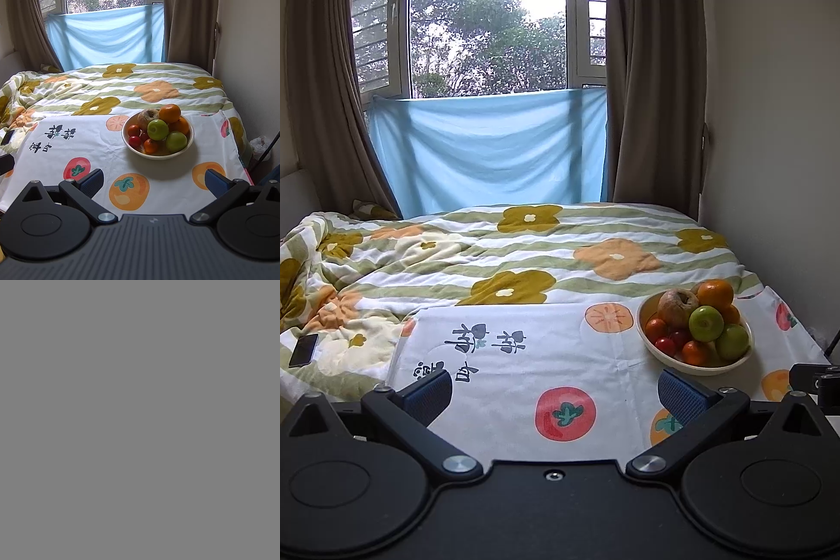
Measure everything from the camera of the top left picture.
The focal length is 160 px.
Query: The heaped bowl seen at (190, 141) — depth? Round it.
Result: 0.39 meters
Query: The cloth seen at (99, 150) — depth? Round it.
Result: 0.44 meters
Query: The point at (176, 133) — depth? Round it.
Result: 0.39 meters
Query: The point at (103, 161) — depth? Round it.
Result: 0.41 meters
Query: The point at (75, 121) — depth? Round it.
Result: 0.54 meters
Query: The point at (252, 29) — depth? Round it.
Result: 0.65 meters
